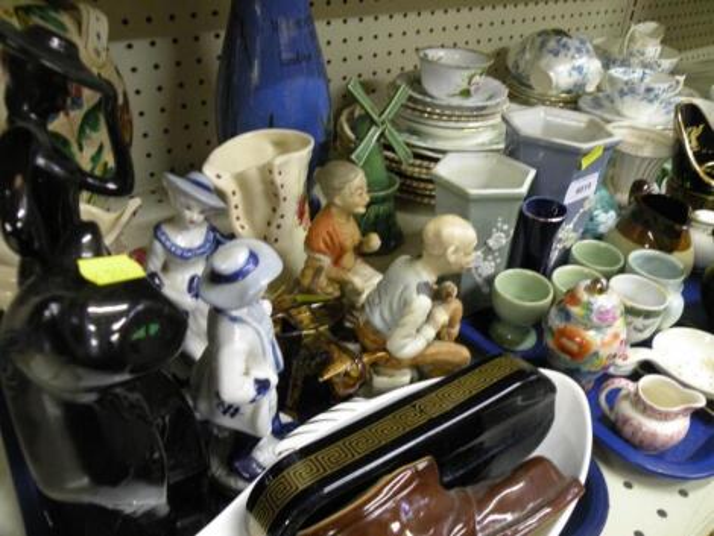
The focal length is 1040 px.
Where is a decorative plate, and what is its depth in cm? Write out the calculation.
Position in the image: (461, 105)
Edges: (395, 81), (506, 100)
Apparent size = √((506 - 395)² + (100 - 81)²) = 113 px
True size ≈ 14.6 cm
Depth = focal length · true size / apparent size = 1040 · 14.6 / 113 = 134.4 cm
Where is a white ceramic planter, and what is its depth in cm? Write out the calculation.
Position in the image: (485, 210)
Edges: (482, 154), (485, 305)
Apparent size = √((485 - 482)² + (305 - 154)²) = 151 px
True size ≈ 16.6 cm
Depth = focal length · true size / apparent size = 1040 · 16.6 / 151 = 114.3 cm
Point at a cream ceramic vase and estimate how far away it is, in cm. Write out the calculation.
Position in the image: (266, 189)
Edges: (248, 132), (293, 278)
Apparent size = √((293 - 248)² + (278 - 132)²) = 153 px
True size ≈ 15.3 cm
Depth = focal length · true size / apparent size = 1040 · 15.3 / 153 = 104.0 cm
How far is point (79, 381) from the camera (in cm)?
73.2
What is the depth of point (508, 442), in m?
0.932
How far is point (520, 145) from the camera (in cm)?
117.7
